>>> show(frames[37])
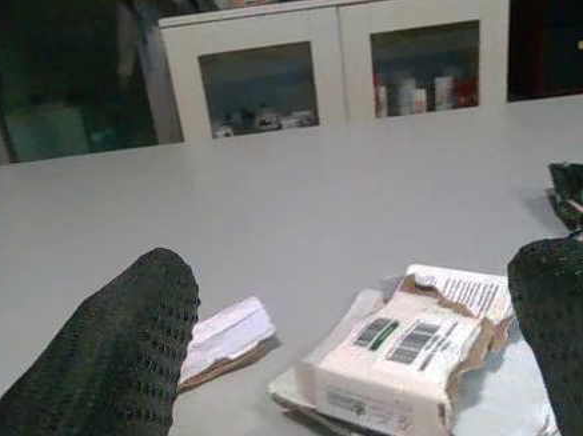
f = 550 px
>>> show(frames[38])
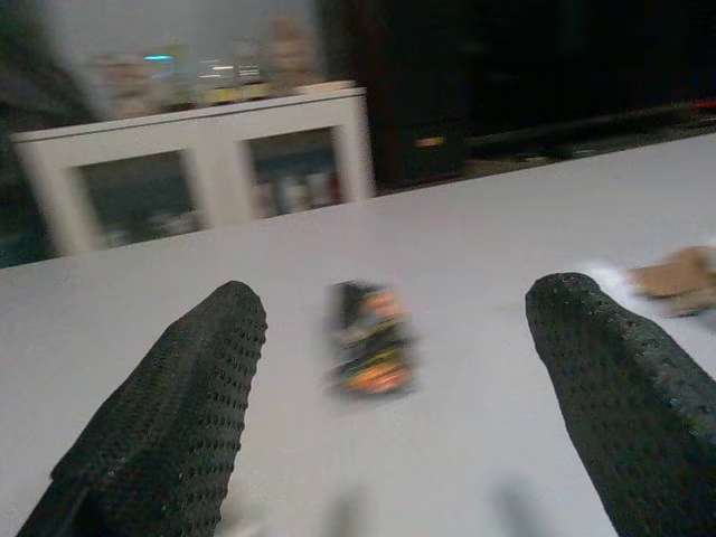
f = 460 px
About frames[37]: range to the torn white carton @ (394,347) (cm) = 23.0
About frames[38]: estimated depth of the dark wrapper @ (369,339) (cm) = 30.6
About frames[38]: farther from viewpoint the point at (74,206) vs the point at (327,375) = point at (74,206)
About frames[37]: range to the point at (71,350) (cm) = 6.8
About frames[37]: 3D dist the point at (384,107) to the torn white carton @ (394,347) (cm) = 103.6
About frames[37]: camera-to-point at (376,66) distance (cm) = 118.1
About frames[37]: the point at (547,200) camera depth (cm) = 42.3
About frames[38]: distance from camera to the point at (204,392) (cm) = 7.0
